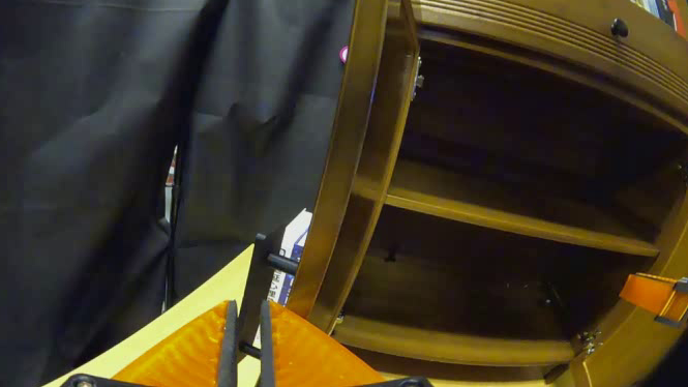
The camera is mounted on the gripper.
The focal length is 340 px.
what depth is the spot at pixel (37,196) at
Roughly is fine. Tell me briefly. About 338 mm from the camera.
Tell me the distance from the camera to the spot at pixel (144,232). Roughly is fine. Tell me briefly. Around 648 mm.
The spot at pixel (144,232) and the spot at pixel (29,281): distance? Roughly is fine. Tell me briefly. About 312 mm.
